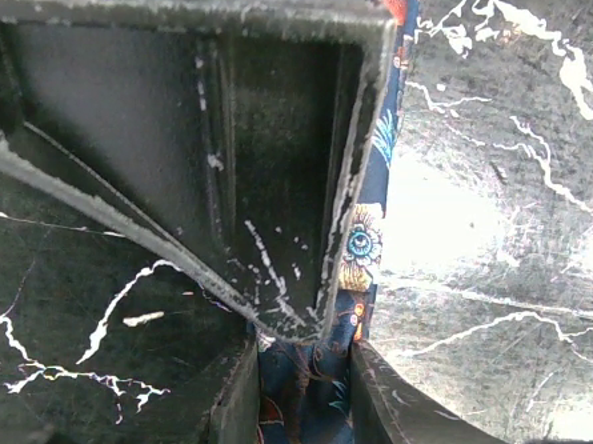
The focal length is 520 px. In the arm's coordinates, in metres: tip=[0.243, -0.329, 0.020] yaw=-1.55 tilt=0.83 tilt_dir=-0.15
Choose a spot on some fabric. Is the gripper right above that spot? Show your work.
Fabric: pixel (304, 442)
Going straight down, the gripper lands at: (302, 346)
Gap right in the picture ≈ 0.000 m
Gap up in the picture ≈ -0.027 m
Picture right, in the arm's axes = (cos(yaw), sin(yaw)) = (cos(-1.55), sin(-1.55)) = (0.021, -1.000)
Picture up, in the arm's axes = (-sin(yaw), cos(yaw)) = (1.000, 0.021)
Move = gap right · picture right + gap up · picture up = 0.000 · (0.021, -1.000) + (-0.027) · (1.000, 0.021) = (-0.027, -0.001) m
Target = tip + move = (0.243, -0.329) + (-0.027, -0.001) = (0.216, -0.330) m
Distance to move = √((-0.027)² + (-0.001)²) = 0.027 m
Lined up (within 0.02 m)? 0.027 ≥ 0.02, so no
